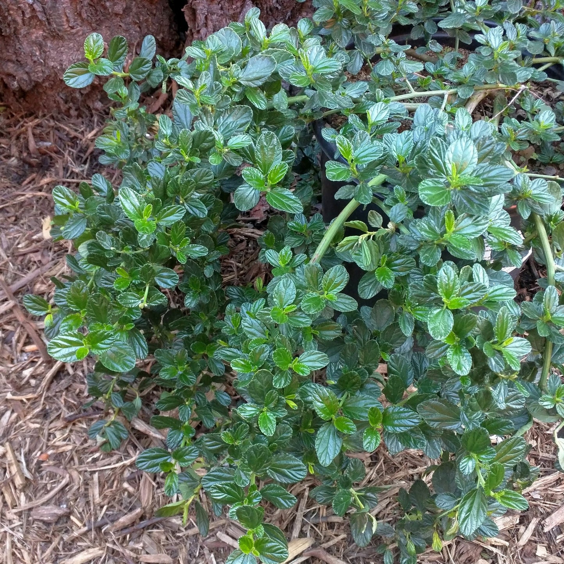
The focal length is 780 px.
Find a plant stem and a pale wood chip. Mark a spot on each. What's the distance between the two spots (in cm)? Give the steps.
Plant stem: pixel (550, 282), depth ≈ 76.2 cm
Pale wood chip: pixel (300, 515), depth ≈ 90.9 cm
Gap in the image plane ≈ 36.1 cm
Depth gap = 90.9 - 76.2 = 14.7 cm
Straight-line distance = √(gap in the image plane² + depth gap²) = √(36.1² + 14.7²) = 39.0 cm
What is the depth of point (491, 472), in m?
0.679
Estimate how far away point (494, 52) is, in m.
0.845
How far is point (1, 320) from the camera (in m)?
1.054
